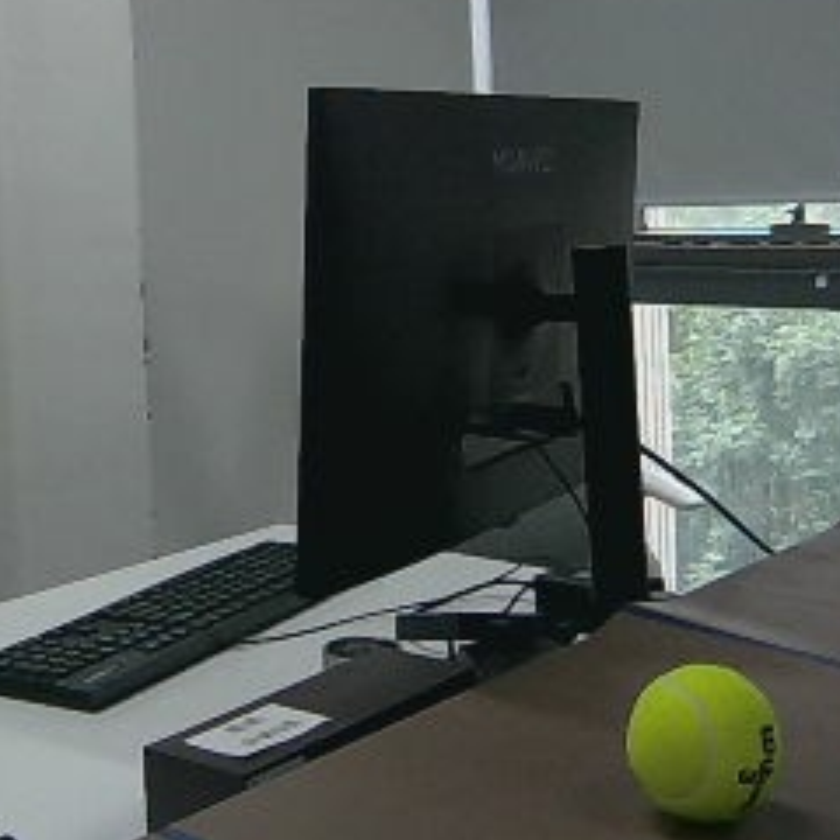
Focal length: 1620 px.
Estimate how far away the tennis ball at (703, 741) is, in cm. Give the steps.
Actual size ~ 6.6 cm
Opposite edges: (703, 666), (703, 820)
Size in pixels = 820 - 666 = 154 px
Distance from the camera = focal length * actual size / size in pixels = 1620 * 6.6 / 154 = 69.4 cm
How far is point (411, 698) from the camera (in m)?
1.014
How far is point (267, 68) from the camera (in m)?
2.561
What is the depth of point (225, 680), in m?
1.257
